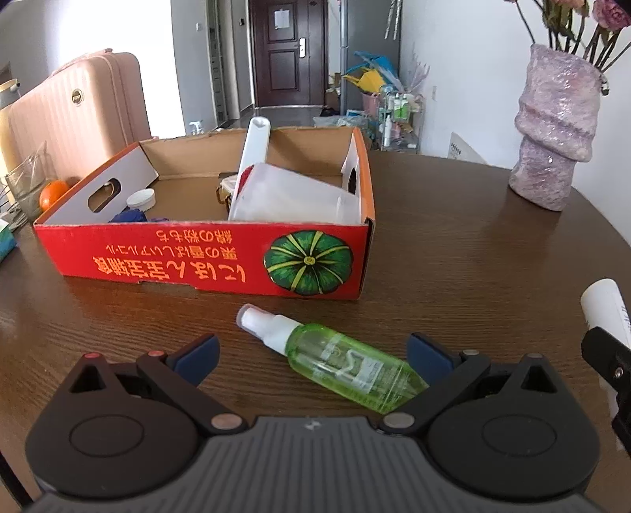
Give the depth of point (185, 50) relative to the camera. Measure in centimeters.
~205.4 cm
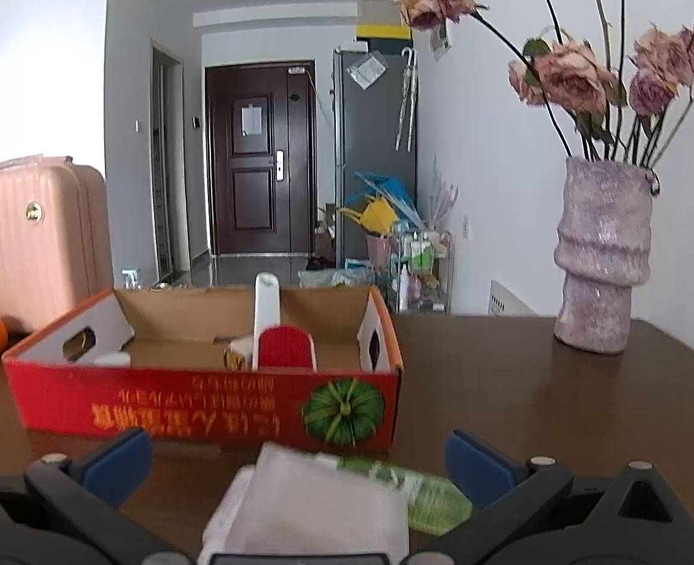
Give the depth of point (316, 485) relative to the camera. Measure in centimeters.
~20.7 cm
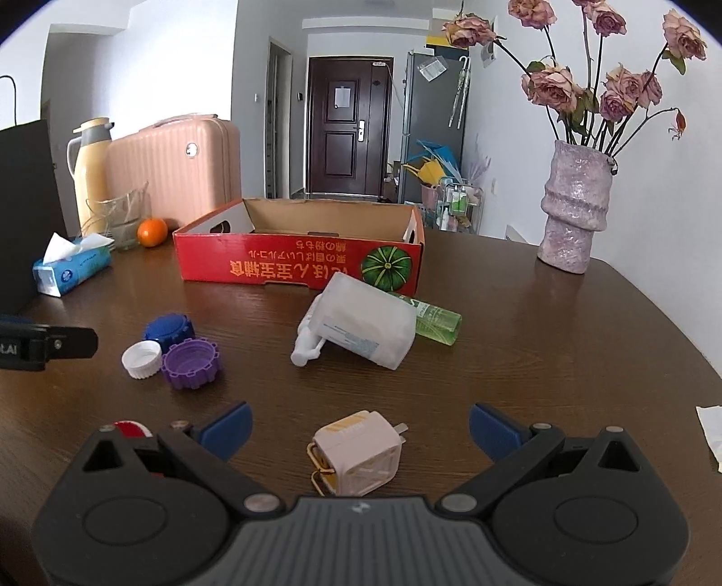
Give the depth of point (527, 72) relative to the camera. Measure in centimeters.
~37.0 cm
